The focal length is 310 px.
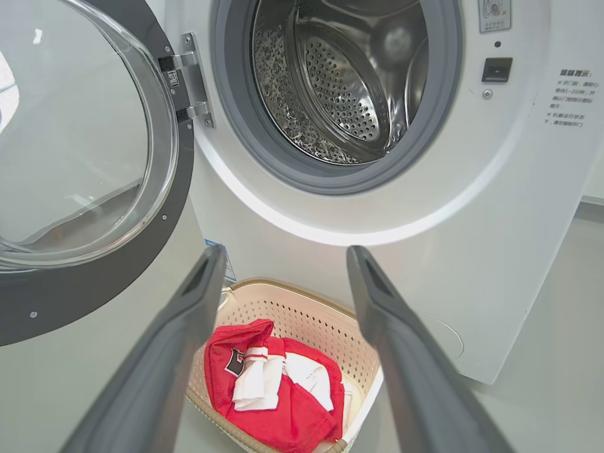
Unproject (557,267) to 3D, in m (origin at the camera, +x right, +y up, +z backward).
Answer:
(0.572, -0.093, -0.736)

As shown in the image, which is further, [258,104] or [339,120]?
[339,120]

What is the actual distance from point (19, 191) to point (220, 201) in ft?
1.00

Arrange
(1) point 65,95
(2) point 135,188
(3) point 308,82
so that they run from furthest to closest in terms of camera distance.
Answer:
1. (3) point 308,82
2. (2) point 135,188
3. (1) point 65,95

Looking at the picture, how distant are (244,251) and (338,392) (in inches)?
11.81

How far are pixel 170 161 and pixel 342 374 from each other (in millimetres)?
437

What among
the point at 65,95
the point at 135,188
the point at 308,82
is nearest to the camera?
the point at 65,95

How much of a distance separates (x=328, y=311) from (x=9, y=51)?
1.683 feet

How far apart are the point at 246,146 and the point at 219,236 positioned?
8.76 inches

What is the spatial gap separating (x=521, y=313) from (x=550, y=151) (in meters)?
0.21

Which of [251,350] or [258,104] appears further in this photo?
[258,104]

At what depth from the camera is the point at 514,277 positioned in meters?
0.38

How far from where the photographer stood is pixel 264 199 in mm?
537

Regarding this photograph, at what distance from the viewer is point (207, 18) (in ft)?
1.32

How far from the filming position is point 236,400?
40.8 centimetres

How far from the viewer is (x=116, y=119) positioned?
37.8 cm

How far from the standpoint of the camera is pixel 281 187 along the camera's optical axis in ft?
1.66

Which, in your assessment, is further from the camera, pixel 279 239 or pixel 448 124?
pixel 279 239

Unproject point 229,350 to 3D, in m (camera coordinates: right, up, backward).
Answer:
(-0.097, -0.167, -0.408)

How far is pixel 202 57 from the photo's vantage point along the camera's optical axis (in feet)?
1.44

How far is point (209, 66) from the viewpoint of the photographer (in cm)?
44.1

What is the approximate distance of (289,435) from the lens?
0.39 meters

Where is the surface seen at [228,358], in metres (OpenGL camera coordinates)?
(-0.099, -0.178, -0.407)
